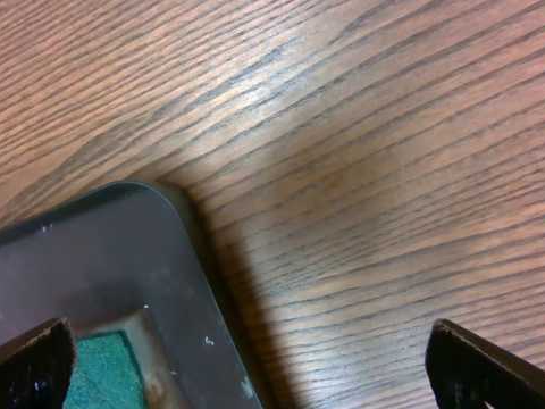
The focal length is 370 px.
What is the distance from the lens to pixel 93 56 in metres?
0.187

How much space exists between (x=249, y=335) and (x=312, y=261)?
0.060m

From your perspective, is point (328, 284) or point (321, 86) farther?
point (328, 284)

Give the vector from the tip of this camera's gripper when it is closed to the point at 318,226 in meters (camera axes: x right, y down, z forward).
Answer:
(0.031, -0.023, 0.104)

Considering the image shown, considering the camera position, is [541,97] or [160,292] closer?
[541,97]

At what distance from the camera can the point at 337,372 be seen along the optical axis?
21.9cm

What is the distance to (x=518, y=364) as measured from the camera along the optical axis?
72 millimetres

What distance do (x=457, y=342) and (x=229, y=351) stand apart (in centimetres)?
16.0

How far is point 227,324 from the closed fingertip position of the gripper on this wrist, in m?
0.105

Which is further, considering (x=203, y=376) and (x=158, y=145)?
(x=203, y=376)

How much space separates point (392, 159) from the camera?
7.42 inches

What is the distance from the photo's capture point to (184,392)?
0.227 m

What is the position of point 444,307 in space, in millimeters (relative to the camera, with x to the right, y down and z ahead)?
(93, 55, 204)

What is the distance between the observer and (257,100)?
0.186 meters

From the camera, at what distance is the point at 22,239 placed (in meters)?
0.212

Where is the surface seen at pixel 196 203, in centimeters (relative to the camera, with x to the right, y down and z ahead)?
(-4.2, 0.0, 20.1)

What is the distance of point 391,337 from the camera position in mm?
211

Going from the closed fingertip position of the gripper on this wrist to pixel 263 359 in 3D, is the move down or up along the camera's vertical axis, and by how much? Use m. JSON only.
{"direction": "down", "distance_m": 0.058}

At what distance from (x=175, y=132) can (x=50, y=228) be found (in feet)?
0.318

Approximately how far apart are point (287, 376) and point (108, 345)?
105 millimetres

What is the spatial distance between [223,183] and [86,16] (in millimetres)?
111

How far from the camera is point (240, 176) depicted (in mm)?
196

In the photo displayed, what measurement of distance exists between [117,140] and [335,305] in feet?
0.497

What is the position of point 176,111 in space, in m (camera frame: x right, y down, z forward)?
(-0.051, -0.049, 0.191)

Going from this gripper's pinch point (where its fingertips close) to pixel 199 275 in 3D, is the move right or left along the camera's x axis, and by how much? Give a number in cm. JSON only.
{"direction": "left", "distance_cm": 3.5}
